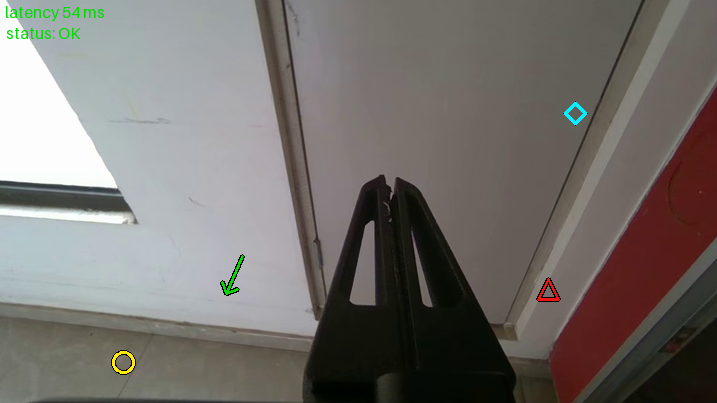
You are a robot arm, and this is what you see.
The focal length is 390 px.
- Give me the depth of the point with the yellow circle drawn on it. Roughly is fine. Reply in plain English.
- Looking through the camera, the point with the yellow circle drawn on it is about 121 centimeters away.
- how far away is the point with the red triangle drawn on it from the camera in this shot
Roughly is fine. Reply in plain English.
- Seen from the camera, the point with the red triangle drawn on it lies at a depth of 89 centimeters.
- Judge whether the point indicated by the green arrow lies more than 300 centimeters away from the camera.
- no
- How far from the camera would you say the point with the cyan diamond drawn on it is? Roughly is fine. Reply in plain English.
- The estimated depth of the point with the cyan diamond drawn on it from the camera is 64 centimeters.
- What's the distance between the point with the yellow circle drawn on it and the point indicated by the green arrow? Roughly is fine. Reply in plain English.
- As the crow flies, the point with the yellow circle drawn on it to the point indicated by the green arrow is 48 centimeters.
